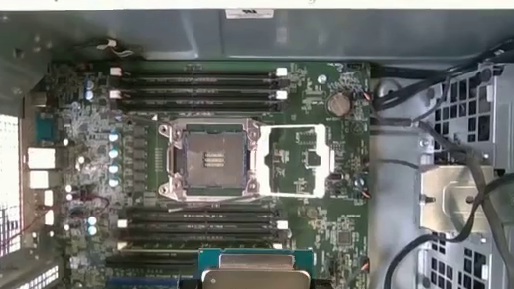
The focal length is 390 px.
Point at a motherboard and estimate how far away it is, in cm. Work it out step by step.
Position in the image: (190, 159)
Opposite edges: (57, 188), (367, 183)
Apparent size = sqrt((367 - 57)**2 + (188 - 183)**2) = 310 px
Physical size ~ 28.6 cm
Distance from the camera = focal length * physical size / apparent size = 390 * 28.6 / 310 = 36.0 cm
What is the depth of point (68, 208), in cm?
36.2
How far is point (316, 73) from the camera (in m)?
0.36
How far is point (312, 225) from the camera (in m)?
0.37
